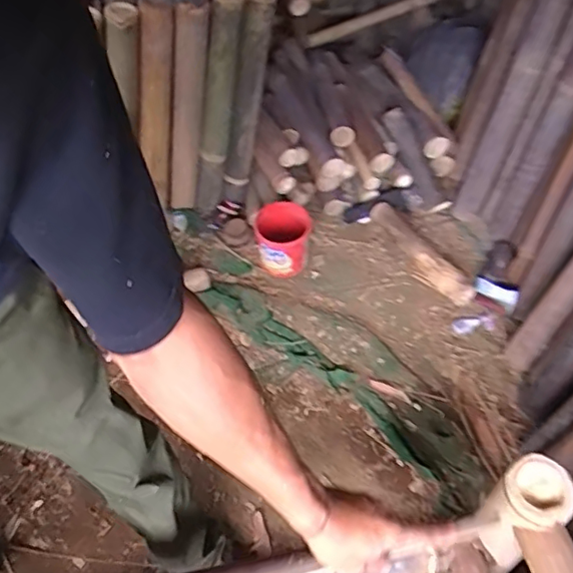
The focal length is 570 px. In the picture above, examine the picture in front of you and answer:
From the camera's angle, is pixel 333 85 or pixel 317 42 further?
pixel 317 42

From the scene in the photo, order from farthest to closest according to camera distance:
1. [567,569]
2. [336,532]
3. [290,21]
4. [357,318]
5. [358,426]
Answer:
[290,21] → [357,318] → [358,426] → [567,569] → [336,532]

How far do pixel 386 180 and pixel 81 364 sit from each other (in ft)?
4.13

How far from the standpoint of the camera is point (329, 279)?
4.971ft

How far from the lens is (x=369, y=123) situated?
5.727ft

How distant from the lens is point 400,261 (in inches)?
60.27

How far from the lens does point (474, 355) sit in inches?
52.74

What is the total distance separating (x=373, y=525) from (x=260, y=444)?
0.15m

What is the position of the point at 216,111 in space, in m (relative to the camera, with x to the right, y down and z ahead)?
(-0.175, -0.440, 1.424)

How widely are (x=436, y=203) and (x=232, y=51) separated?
0.73 meters

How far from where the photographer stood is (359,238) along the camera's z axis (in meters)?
1.60

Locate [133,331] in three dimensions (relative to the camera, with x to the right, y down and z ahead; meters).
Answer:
(-0.097, 0.028, 0.359)

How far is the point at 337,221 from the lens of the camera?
164.1cm

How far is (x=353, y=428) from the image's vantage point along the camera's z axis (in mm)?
1227

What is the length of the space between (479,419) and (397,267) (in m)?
0.47

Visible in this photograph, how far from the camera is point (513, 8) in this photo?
1.33 meters

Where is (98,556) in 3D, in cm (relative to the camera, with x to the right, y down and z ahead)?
(-35.8, 51.4, 107.9)

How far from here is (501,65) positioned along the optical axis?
144.2cm

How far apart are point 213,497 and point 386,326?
1.886 feet

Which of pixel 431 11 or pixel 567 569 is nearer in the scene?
pixel 567 569

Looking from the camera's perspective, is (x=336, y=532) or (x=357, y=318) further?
(x=357, y=318)

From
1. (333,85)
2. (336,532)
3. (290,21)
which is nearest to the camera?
(336,532)

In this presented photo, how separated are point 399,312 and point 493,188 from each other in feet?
1.47
